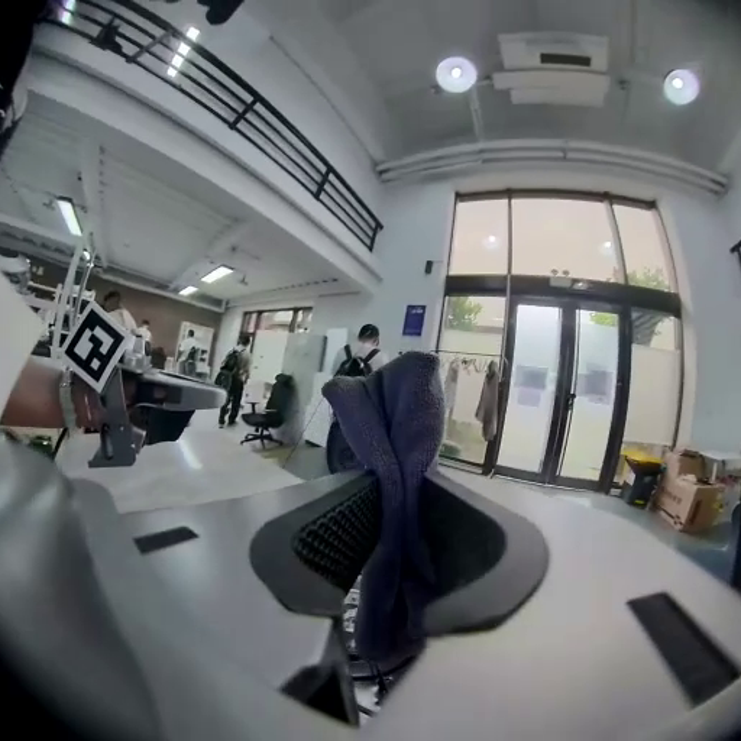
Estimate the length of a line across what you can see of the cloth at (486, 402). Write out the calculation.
True size ≈ 80.2 cm
Edges: (485, 439), (488, 365)
Size in the image = √((488 − 485)² + (439 − 365)²) = 74 px
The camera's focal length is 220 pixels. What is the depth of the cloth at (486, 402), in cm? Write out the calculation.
Depth = focal length × true size / size in the image = 220 × 80.2 / 74 = 238.4 cm
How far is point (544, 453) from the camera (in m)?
2.335
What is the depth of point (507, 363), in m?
2.646
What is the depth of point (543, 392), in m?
2.442
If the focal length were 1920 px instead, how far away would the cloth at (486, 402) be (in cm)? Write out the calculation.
Depth = focal length × true size / size in the image = 1920 × 80.2 / 74 = 2080.9 cm
